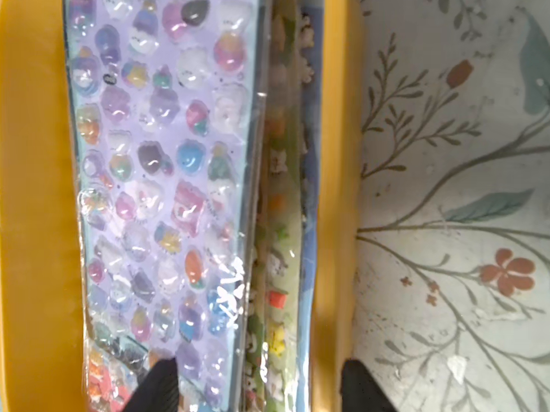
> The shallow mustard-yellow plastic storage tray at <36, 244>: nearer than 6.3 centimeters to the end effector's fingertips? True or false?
False
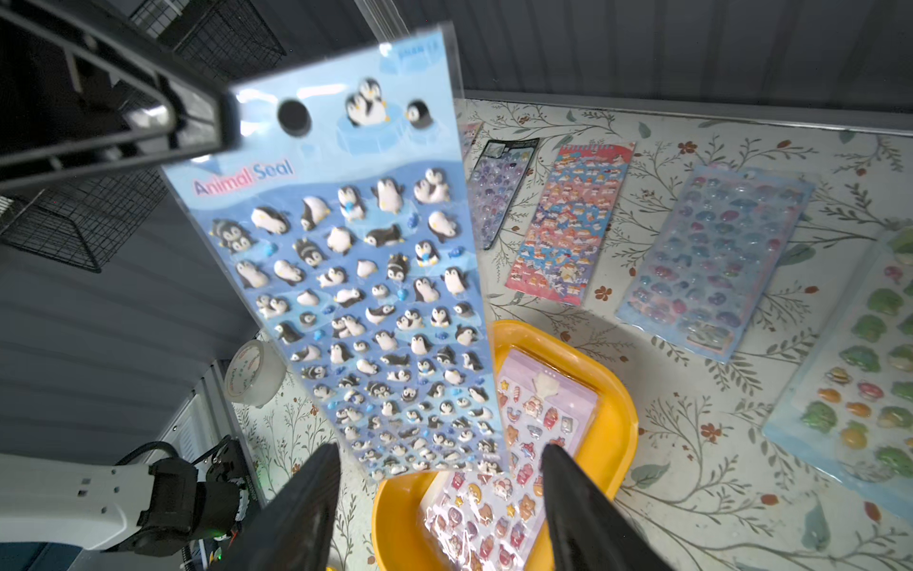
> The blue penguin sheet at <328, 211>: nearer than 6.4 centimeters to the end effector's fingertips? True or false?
False
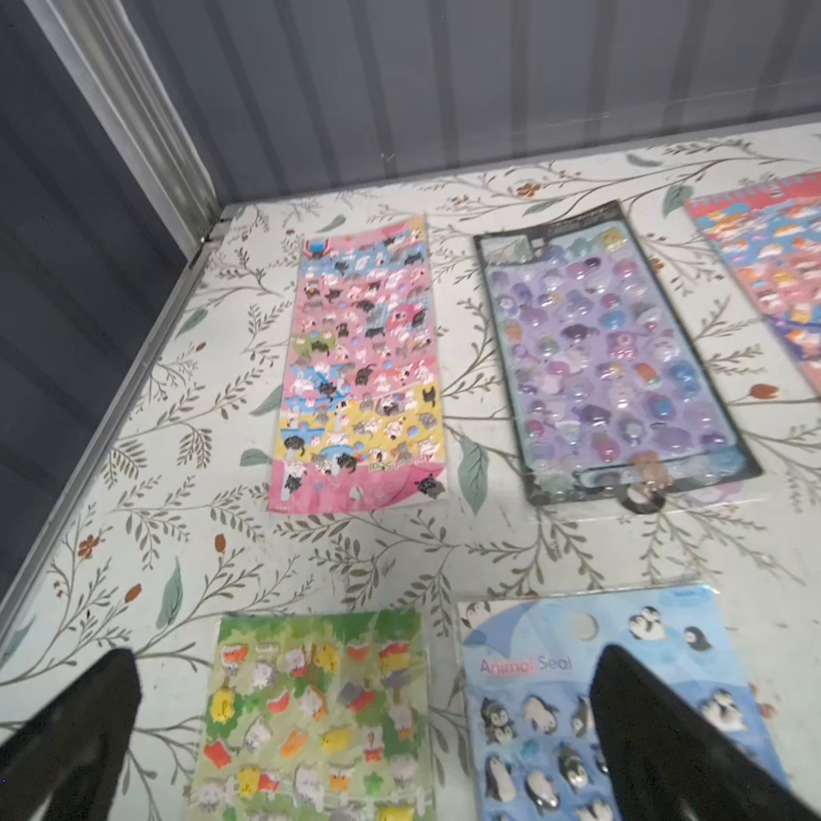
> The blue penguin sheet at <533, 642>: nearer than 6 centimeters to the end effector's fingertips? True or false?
False
